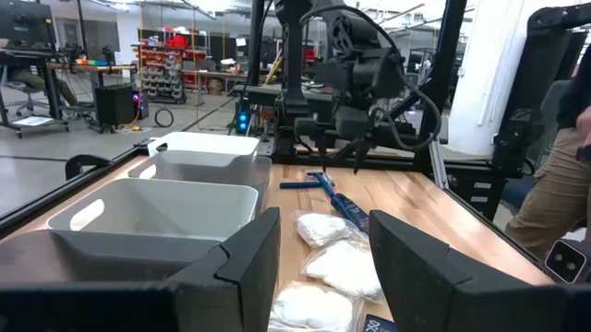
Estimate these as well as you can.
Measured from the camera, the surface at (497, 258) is 43.7 centimeters away.
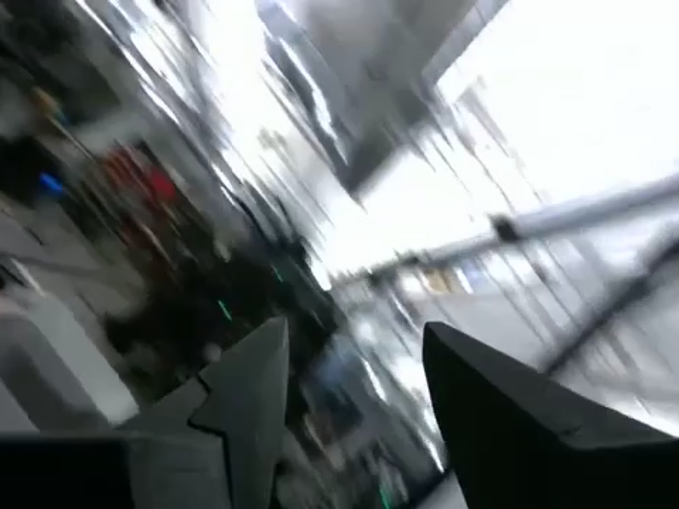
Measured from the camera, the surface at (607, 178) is 210.0 centimeters away.
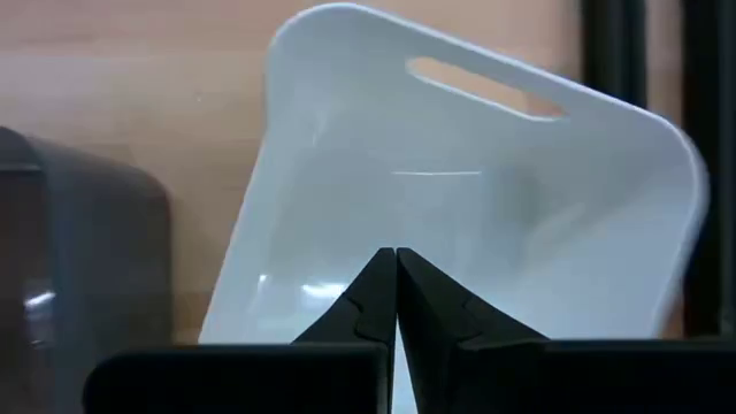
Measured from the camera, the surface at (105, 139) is 18.1 centimeters away.
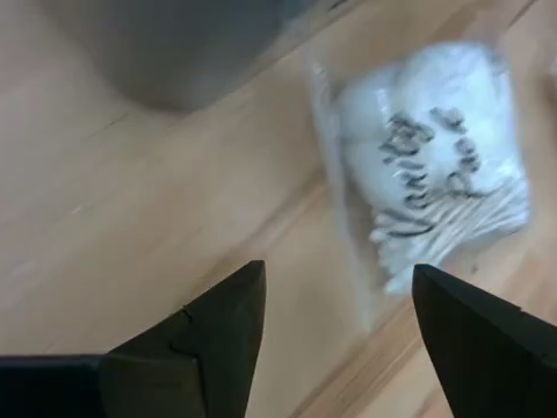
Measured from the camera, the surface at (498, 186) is 14.3 centimeters away.
